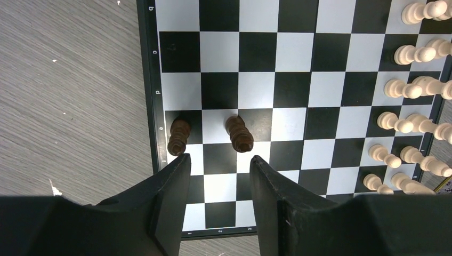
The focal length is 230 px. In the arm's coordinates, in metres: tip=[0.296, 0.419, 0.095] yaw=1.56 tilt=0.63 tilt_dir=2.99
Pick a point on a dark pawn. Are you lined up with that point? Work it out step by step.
Dark pawn: at (242, 140)
Spot straight below the gripper: (212, 134)
Offset right in the picture ~ 0.017 m
Offset up in the picture ~ 0.009 m (measured in the arm's xy plane; from this camera angle, the point appears below the landing spot)
Picture right, in the arm's axes = (cos(yaw), sin(yaw)) = (cos(1.56), sin(1.56)) = (0.011, 1.000)
Picture up, in the arm's axes = (-sin(yaw), cos(yaw)) = (-1.000, 0.011)
Move = offset right * picture right + offset up * picture up = 0.017 * (0.011, 1.000) + 0.009 * (-1.000, 0.011) = (-0.009, 0.017) m
Target = tip + move = (0.296, 0.419) + (-0.009, 0.017) = (0.287, 0.436) m
Distance to move = sqrt((-0.009)**2 + 0.017**2) = 0.019 m
Lined up (within 0.02 m)? 0.019 < 0.02, so yes
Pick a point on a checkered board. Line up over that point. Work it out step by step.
Checkered board: at (283, 62)
Spot straight below the gripper: (212, 134)
Offset right in the picture ~ 0.060 m
Offset up in the picture ~ 0.063 m
Picture right, in the arm's axes = (cos(yaw), sin(yaw)) = (cos(1.56), sin(1.56)) = (0.011, 1.000)
Picture up, in the arm's axes = (-sin(yaw), cos(yaw)) = (-1.000, 0.011)
Move = offset right * picture right + offset up * picture up = 0.060 * (0.011, 1.000) + 0.063 * (-1.000, 0.011) = (-0.062, 0.061) m
Target = tip + move = (0.296, 0.419) + (-0.062, 0.061) = (0.234, 0.480) m
Distance to move = sqrt((-0.062)**2 + 0.061**2) = 0.087 m
Lined up to begin with (within 0.02 m)? 0.087 >= 0.02, so no
